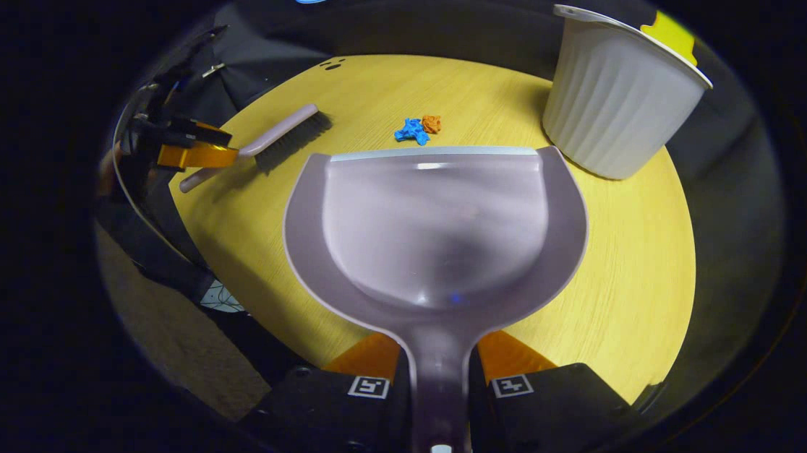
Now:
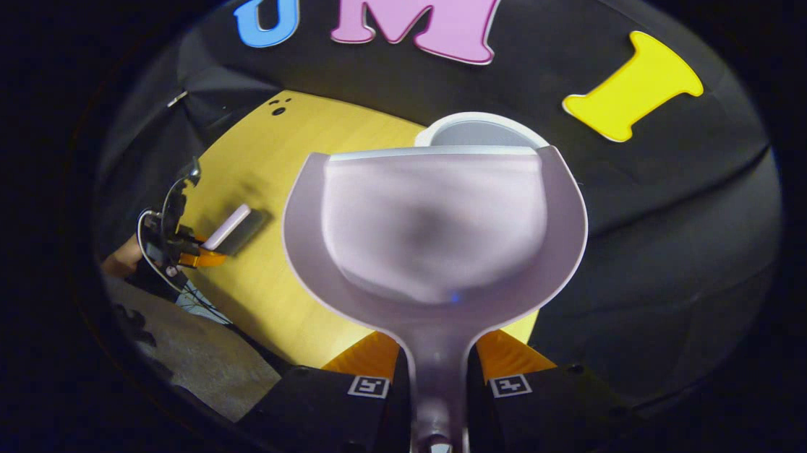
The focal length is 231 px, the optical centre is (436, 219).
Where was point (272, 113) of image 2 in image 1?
[324, 69]
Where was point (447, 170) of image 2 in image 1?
moved
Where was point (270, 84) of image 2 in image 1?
[319, 51]
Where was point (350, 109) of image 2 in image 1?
[417, 58]
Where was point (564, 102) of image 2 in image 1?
[642, 30]
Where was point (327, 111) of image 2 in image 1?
[391, 61]
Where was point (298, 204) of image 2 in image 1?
moved
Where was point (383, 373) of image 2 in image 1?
on the gripper
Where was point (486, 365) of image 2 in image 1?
on the gripper
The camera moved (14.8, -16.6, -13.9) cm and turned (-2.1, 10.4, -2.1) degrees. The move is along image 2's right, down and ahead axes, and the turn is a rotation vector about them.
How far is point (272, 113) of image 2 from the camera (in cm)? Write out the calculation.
Same point in image 1: (324, 69)
Lens distortion: too large to triangulate
Depth ≈ 59.9 cm
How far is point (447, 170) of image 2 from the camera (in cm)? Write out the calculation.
Same point in image 1: it moved, so can't triangulate
Depth ≈ 18.7 cm
